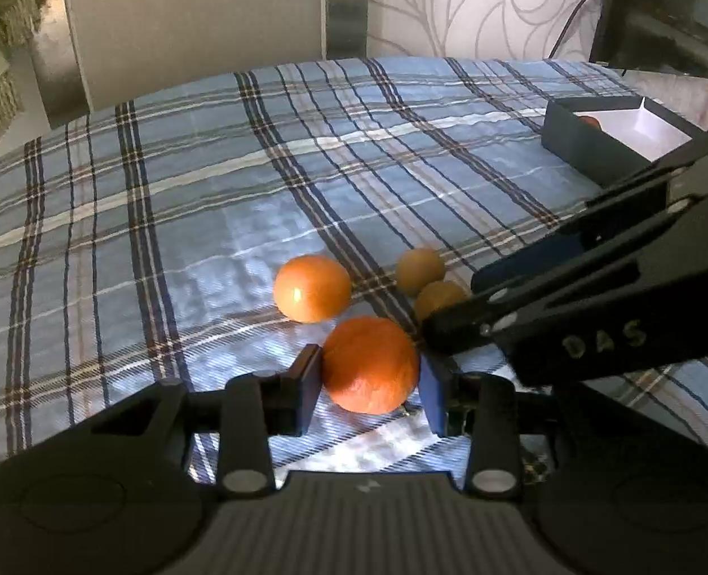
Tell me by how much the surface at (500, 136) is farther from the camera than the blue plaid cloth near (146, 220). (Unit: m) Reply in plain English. Around 0.086 meters, I think.
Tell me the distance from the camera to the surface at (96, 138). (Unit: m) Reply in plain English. Looks like 0.276 meters.
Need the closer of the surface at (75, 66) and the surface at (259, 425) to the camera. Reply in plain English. The closer one is the surface at (259, 425).
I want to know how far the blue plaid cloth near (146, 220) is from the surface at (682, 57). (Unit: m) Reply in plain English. About 1.170 meters.
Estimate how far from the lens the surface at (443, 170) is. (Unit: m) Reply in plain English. 0.285 meters or so.
